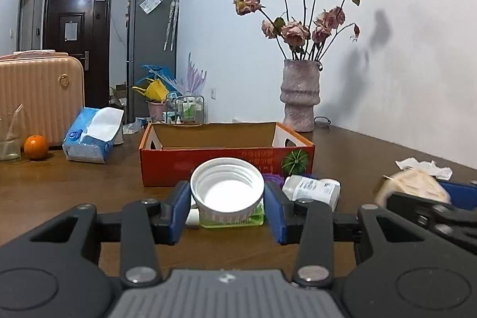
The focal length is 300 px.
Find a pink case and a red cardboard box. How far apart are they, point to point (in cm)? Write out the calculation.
Pink case: pixel (30, 97), depth ≈ 61.9 cm
Red cardboard box: pixel (177, 168), depth ≈ 50.9 cm
Gap across the image ≈ 42.7 cm
Depth gap = 61.9 - 50.9 = 11.0 cm
Distance = √(gap across the image² + depth gap²) = √(42.7² + 11.0²) = 44.1 cm
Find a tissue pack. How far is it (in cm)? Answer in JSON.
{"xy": [92, 135], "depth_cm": 60.5}
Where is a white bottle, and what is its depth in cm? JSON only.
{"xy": [311, 187], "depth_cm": 42.5}
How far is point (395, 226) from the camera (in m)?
0.081
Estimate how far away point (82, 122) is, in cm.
62.8
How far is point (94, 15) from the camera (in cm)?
436.3
